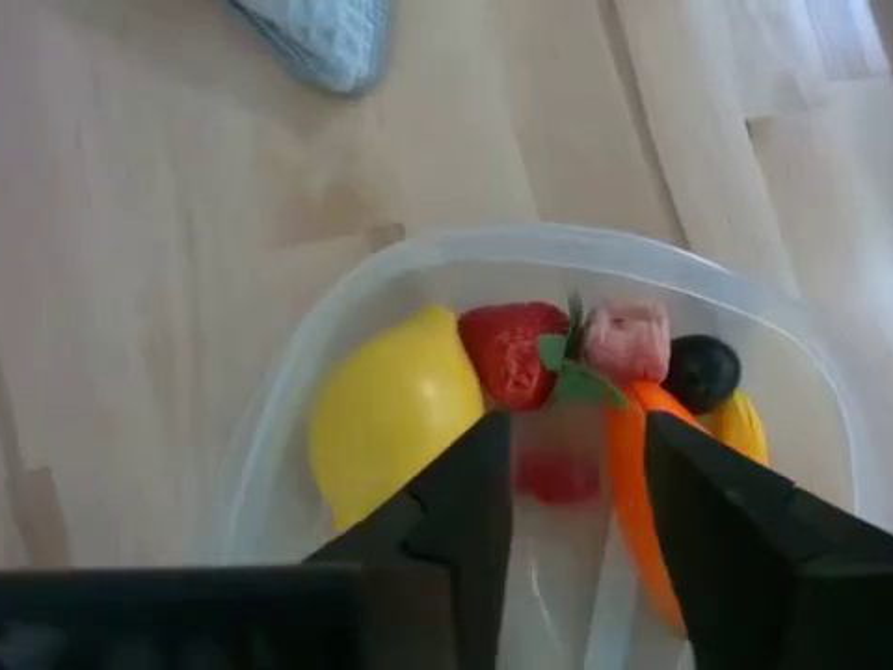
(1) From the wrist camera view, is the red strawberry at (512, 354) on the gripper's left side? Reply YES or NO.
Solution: YES
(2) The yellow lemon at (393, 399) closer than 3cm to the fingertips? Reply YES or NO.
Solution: NO
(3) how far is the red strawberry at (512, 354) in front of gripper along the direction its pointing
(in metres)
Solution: 0.053m
